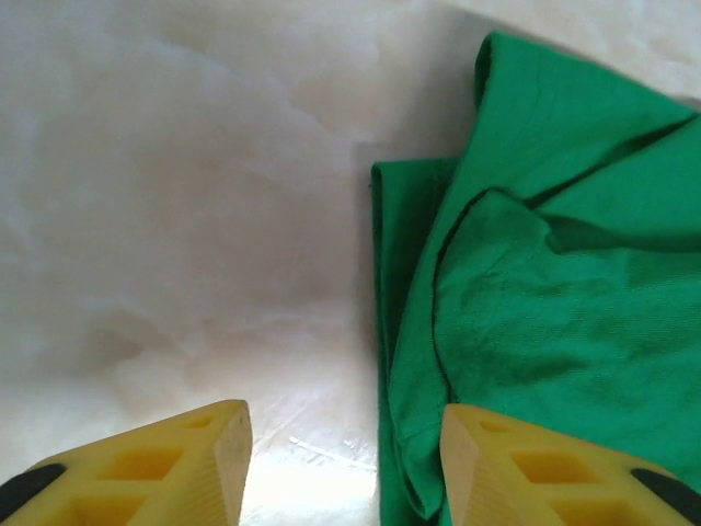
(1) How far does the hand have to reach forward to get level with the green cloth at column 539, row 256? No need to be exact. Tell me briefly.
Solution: 5 cm forward.
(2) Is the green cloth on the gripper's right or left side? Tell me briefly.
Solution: Going by the photo, right.
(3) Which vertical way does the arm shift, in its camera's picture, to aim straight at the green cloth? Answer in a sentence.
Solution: Shift up, then it points at the green cloth.
